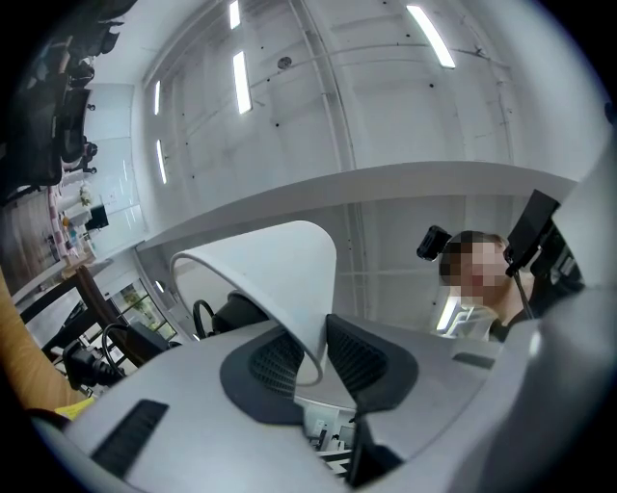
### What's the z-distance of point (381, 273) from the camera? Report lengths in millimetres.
2370 mm

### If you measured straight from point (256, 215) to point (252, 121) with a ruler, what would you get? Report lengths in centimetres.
246.7 cm

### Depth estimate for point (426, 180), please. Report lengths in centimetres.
71.9 cm

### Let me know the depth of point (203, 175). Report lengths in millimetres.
3076 mm

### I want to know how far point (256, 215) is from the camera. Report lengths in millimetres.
1234 mm

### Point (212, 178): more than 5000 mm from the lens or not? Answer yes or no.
no

